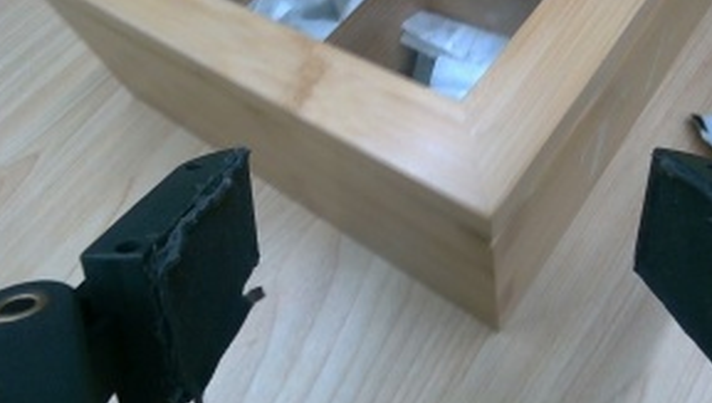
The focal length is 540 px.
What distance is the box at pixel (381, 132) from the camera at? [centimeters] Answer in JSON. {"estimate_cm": 13.8}
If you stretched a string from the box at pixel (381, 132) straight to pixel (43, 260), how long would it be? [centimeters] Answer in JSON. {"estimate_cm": 19.4}
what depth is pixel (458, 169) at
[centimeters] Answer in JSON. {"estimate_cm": 12.6}
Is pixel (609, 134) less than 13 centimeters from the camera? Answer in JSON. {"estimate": false}
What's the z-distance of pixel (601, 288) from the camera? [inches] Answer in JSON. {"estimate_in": 7.3}
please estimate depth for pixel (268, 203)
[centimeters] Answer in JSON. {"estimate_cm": 24.1}
